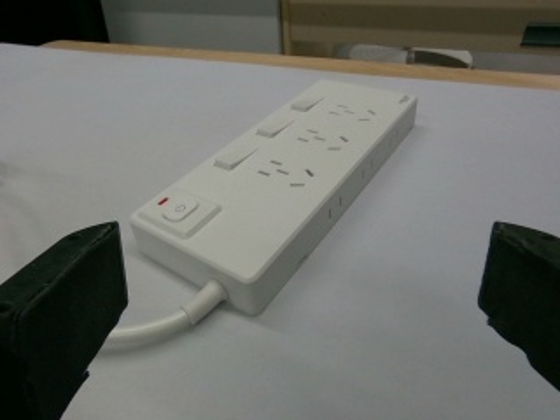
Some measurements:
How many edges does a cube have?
Twelve

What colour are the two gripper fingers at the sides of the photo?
Black

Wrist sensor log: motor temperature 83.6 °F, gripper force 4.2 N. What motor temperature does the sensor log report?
The motor temperature is 83.6 °F.

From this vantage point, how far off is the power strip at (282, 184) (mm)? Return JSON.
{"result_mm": 216}

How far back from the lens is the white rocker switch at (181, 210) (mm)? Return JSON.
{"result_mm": 201}

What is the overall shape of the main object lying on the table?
A long rectangular block

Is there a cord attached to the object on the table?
Yes, it has a cord

